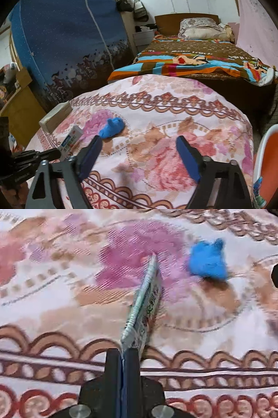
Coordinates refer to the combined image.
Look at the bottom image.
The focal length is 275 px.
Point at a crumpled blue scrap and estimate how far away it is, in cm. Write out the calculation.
Pixel: (208, 262)
Edge pixels: (186, 264), (225, 260)
Span in the image = √((225 − 186)² + (264 − 260)²) = 39 px
Actual span ≈ 2.9 cm
Depth = focal length × actual span ÷ span in the image = 275 × 2.9 ÷ 39 = 20.4 cm
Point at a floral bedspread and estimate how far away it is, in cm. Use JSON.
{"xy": [19, 291], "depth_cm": 15.2}
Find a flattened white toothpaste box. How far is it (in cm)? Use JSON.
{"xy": [144, 304], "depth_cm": 14.6}
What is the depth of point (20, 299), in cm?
14.8
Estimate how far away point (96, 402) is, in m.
0.087
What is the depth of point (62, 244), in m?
0.186
